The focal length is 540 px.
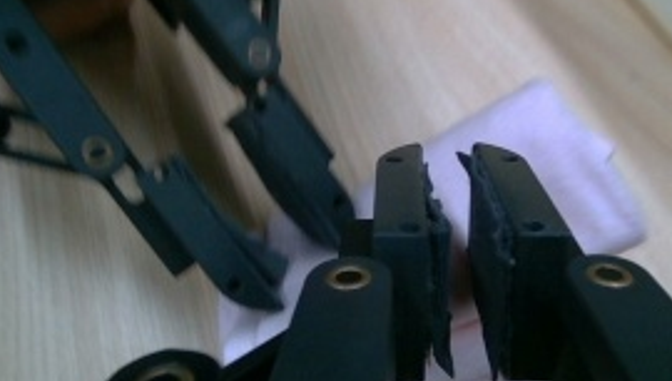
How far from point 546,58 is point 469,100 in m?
0.034

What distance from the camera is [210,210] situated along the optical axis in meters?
0.113

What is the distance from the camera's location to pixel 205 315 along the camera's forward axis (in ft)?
0.463

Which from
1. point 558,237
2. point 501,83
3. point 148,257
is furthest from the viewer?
point 501,83

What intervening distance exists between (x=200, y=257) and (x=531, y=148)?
0.069 metres

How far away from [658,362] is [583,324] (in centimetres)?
1.0

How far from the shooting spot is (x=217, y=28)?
0.114 meters

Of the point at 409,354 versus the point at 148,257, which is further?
the point at 148,257

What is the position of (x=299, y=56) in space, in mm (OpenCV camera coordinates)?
(-12, -45, 180)

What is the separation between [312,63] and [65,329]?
101mm

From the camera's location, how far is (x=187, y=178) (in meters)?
0.112

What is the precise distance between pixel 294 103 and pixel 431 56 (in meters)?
0.071

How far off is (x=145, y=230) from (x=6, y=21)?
45mm

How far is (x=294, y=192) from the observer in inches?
4.97

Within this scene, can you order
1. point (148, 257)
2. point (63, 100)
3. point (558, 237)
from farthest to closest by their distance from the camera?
point (148, 257) > point (63, 100) > point (558, 237)

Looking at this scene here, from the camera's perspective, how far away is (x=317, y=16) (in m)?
0.188

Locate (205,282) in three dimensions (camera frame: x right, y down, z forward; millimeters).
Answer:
(-33, 23, 145)

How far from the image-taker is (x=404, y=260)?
0.071 metres

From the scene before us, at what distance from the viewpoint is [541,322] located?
0.070 metres

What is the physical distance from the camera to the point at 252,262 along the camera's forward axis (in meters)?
0.119

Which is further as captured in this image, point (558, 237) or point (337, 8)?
point (337, 8)

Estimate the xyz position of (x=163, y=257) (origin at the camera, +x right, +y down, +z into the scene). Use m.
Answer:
(-0.035, 0.014, 0.118)

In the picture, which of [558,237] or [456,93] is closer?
[558,237]
